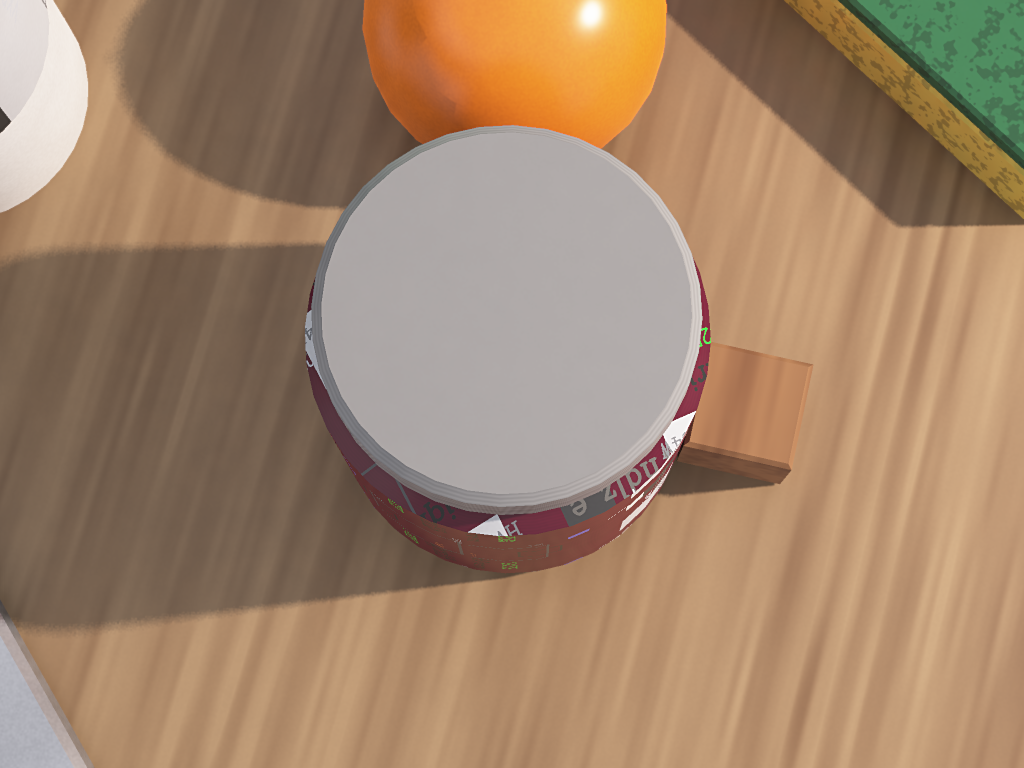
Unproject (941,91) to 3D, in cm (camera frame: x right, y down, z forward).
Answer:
(9.3, -6.3, 45.2)

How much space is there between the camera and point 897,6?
45.2cm

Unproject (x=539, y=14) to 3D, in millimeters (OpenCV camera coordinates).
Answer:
(6, -74, 421)

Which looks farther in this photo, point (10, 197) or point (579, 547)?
point (10, 197)

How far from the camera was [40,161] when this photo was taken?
0.47m

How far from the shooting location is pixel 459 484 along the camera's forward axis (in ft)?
1.20

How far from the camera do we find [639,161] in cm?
47.7

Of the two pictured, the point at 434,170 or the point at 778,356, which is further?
the point at 778,356

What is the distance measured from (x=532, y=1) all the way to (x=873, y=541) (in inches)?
5.52

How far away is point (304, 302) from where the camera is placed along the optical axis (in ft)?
1.55

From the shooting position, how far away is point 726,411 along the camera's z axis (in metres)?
0.44

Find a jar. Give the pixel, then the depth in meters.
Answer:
[508, 346], 0.372 meters

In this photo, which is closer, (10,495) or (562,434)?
(562,434)

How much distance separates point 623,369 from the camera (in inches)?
14.59

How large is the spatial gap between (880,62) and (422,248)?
142 millimetres

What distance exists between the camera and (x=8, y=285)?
473 millimetres

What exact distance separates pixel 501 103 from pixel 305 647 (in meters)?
0.13

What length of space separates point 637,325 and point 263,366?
0.12 meters
